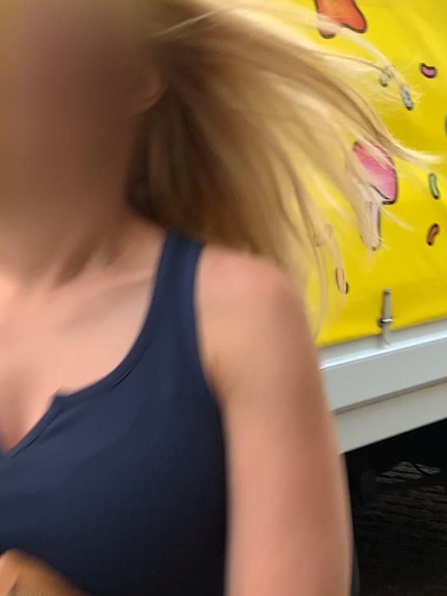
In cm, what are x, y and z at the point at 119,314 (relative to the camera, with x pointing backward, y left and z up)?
(-74, 8, -1)

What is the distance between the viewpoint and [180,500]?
693mm

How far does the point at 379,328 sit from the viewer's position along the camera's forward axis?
242 centimetres

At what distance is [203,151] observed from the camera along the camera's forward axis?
0.79 meters

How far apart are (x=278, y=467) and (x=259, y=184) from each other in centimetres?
23

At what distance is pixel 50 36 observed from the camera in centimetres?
73

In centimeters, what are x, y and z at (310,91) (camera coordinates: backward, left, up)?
(-76, -7, 16)

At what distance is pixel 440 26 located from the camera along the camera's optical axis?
2.58m

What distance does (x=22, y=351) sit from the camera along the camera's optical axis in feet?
2.43

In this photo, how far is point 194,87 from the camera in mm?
770

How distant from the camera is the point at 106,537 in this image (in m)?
0.69

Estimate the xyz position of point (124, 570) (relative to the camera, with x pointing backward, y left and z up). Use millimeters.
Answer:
(-694, 67, -184)

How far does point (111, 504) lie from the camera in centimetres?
69
